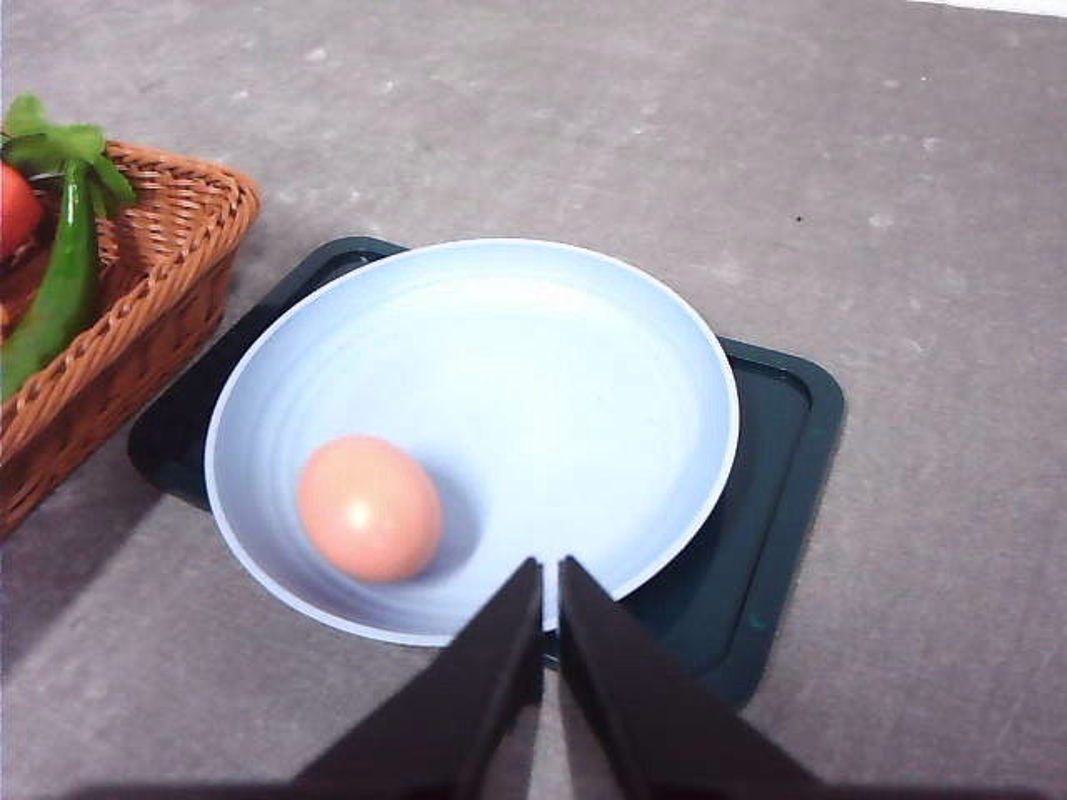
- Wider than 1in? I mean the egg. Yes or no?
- Yes
